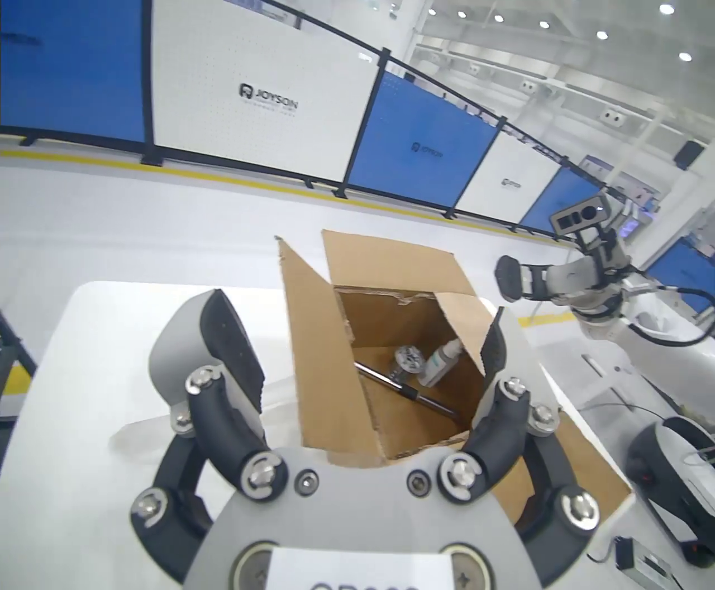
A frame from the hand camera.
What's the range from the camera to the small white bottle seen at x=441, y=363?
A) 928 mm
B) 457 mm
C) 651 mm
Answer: B) 457 mm
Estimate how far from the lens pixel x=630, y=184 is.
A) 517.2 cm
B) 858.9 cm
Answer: A) 517.2 cm
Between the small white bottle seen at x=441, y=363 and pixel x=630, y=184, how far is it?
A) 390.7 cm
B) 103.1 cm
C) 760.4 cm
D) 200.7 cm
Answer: C) 760.4 cm
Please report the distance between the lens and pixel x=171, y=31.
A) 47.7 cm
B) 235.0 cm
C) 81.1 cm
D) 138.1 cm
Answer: D) 138.1 cm
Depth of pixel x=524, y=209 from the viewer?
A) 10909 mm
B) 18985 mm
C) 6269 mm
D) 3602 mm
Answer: D) 3602 mm
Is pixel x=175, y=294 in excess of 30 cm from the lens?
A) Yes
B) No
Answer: A) Yes
